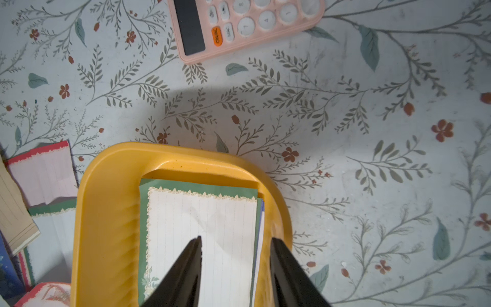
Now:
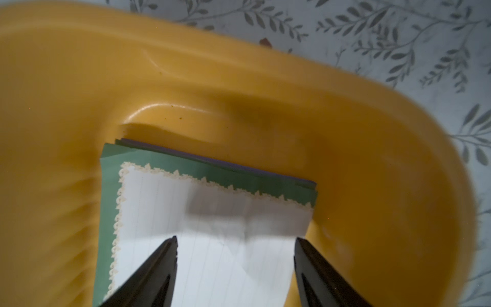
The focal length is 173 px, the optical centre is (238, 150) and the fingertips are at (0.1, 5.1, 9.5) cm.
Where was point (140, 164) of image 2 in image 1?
[157, 187]
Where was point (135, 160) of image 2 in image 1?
[155, 185]
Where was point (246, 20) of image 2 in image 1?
[223, 107]
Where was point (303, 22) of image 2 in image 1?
[255, 104]
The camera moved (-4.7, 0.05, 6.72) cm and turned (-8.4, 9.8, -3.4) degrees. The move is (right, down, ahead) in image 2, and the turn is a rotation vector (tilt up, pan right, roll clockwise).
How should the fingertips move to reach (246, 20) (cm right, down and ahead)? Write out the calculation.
Same point in image 1: (223, 107)
Lens distortion: small
With the camera's turn undone = (223, 107) rotated by (8.4, -9.8, 3.4) degrees = (194, 75)
Disparity in y = 75 - 20 = 55 px
Pixels from centre = 75 - 150 = -75 px
Depth = (focal length * move down - pixels from centre * move ahead) / disparity = (173 * 0.05 - (-75) * 6.72) / 55 = (8.65 - (-504)) / 55 = 512.65 / 55 = 9.3 cm
Right of the camera ≈ 0.4 cm
Down from the camera ≈ -6.6 cm
Offset = (right, down, depth) - fingertips = (0.4, -6.6, 9.3) - (0.1, 5.1, 9.5) = (0.3, -11.7, -0.2) cm
Would the fingertips close on that exact spot? no
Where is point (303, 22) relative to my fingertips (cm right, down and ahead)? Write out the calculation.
Same point in image 1: (255, 104)
Lens distortion: small
With the camera's turn undone = (255, 104) rotated by (8.4, -9.8, 3.4) degrees = (229, 76)
Disparity in x = 229 - 303 = -74 px
Pixels from centre = 229 - 238 = -9 px
Depth = (focal length * move right - pixels from centre * move ahead) / disparity = (173 * (-4.7) - (-9) * 6.72) / (-74) = (-813.1 - (-60.48)) / (-74) = -752.62 / (-74) = 10.2 cm
Right of the camera ≈ 3.8 cm
Down from the camera ≈ -7.1 cm
Offset = (right, down, depth) - fingertips = (3.8, -7.1, 10.2) - (0.1, 5.1, 9.5) = (3.7, -12.2, 0.7) cm
Would the fingertips close on that exact spot? no
